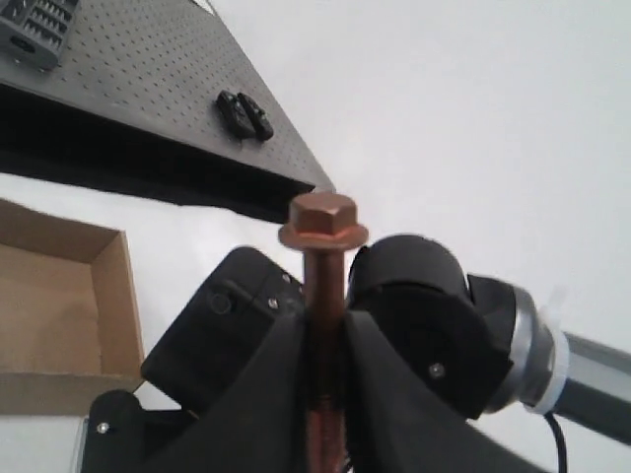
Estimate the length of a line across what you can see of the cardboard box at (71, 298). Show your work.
True size ≈ 15.4 cm
Edge pixels: (71, 221), (71, 414)
Apparent size = 414 - 221 = 193 px
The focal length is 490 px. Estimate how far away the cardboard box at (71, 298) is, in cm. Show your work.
Distance = focal length * true size / apparent size = 490 * 15.4 / 193 = 39.1 cm
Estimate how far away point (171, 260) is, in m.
0.54
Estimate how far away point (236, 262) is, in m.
0.21
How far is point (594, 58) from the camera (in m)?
0.68
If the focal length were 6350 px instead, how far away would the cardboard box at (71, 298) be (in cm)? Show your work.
Distance = focal length * true size / apparent size = 6350 * 15.4 / 193 = 506.7 cm
